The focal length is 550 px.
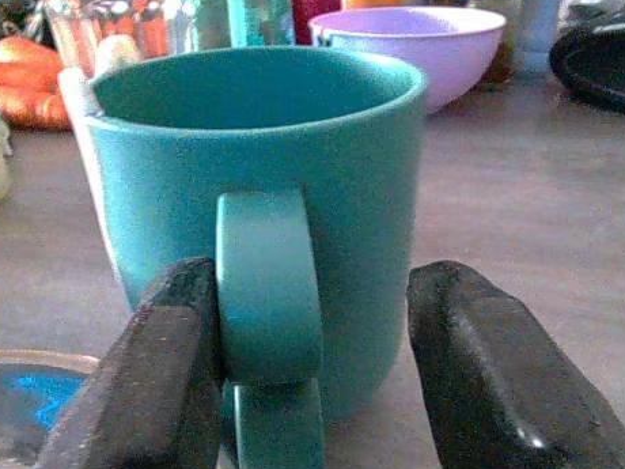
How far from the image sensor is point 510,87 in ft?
1.590

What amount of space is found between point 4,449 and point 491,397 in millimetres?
130

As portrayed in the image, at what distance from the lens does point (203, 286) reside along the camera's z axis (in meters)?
0.088

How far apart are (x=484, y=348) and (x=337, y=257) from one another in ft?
0.145

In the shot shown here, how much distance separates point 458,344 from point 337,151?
0.050m

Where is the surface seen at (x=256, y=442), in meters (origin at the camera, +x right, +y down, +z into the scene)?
(-0.011, 0.039, 0.103)

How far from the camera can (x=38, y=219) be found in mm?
289

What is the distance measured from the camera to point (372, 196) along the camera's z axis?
113mm

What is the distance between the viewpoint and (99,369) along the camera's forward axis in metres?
0.066

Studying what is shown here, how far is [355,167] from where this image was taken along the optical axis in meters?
0.110

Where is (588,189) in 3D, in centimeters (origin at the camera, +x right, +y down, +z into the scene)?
(14.6, -2.4, 29.4)

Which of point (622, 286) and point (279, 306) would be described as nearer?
point (279, 306)

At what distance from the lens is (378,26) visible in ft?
1.525

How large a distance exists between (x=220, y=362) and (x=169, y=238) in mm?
36

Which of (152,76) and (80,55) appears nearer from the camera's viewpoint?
(152,76)

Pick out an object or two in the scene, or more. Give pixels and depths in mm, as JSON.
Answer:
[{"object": "mug handle", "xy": [266, 329], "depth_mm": 86}]

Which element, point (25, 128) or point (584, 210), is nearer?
point (584, 210)

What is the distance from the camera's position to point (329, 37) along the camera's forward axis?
15.13 inches
